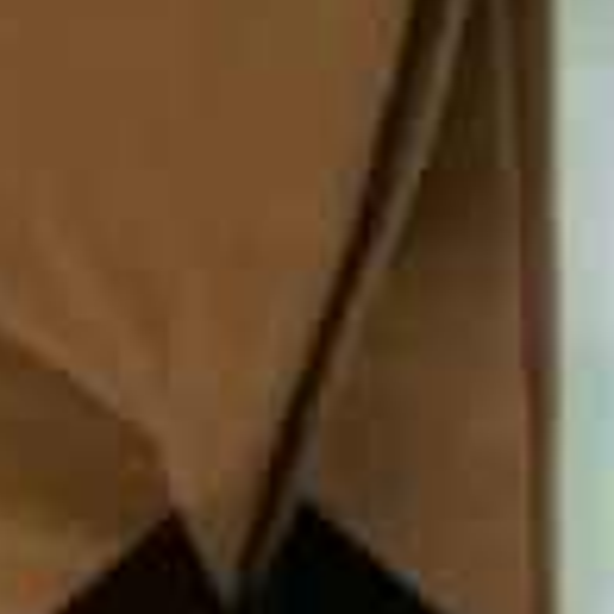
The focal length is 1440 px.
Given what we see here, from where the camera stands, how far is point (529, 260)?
213mm

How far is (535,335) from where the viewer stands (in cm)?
21.8

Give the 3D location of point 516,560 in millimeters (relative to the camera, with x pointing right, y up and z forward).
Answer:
(34, -41, 235)

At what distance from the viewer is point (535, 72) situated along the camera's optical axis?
0.659ft

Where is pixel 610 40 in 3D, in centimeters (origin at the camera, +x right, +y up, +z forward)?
(4.1, 3.6, 19.6)

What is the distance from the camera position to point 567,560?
9.14 inches

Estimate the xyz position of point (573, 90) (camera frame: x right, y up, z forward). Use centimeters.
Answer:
(3.7, 3.0, 20.1)

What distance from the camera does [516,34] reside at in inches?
7.85

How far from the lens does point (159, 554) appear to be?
167 millimetres

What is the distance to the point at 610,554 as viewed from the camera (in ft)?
0.75

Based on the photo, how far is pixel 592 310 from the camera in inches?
8.40

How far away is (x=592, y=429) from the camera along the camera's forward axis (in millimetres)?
221
